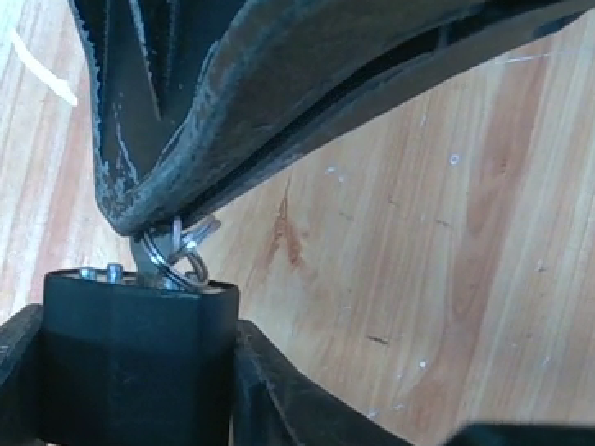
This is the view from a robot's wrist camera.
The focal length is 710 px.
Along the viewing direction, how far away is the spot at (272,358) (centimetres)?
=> 11.8 cm
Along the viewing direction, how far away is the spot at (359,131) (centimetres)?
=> 24.1 cm
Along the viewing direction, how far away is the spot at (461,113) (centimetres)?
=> 24.5 cm
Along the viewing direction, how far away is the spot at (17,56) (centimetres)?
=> 22.5 cm
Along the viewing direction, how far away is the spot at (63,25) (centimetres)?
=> 22.6 cm
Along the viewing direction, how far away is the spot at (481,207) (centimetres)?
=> 24.8 cm
